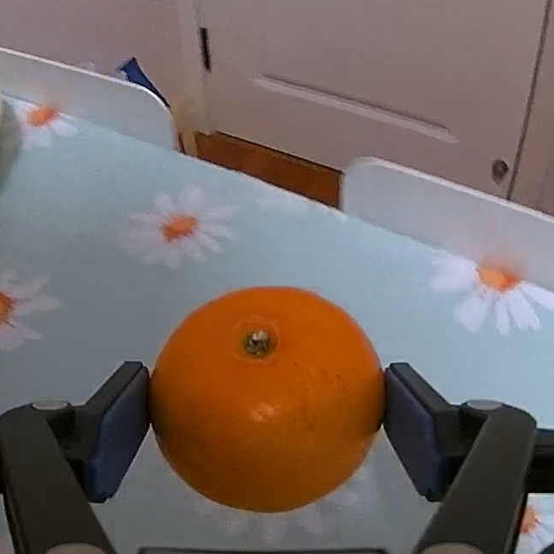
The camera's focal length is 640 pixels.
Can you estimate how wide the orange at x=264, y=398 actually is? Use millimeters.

48 mm

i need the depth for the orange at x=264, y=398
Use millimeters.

119 mm

